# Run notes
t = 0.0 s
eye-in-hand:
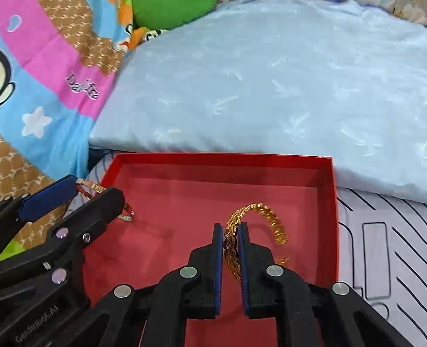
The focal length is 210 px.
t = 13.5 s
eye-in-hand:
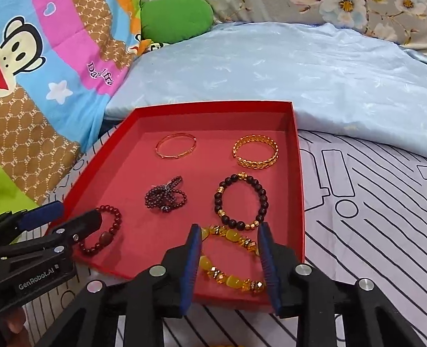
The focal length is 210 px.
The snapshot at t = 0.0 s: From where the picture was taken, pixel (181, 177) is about 24.6cm away.
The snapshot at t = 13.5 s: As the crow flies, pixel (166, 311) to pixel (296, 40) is 76.7cm.
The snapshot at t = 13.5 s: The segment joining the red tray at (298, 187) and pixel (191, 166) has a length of 14.5cm.
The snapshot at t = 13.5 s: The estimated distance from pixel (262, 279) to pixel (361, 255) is 9.4cm.
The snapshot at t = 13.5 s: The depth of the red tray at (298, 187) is 16.6cm.
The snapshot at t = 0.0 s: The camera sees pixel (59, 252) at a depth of 6.9cm.
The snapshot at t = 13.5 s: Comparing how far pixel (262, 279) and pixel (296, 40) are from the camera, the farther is pixel (296, 40).
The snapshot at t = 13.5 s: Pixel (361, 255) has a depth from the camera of 14.8cm.
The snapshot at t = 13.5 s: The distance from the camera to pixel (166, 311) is 6.5cm.
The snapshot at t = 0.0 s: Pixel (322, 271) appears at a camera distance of 14.0cm.
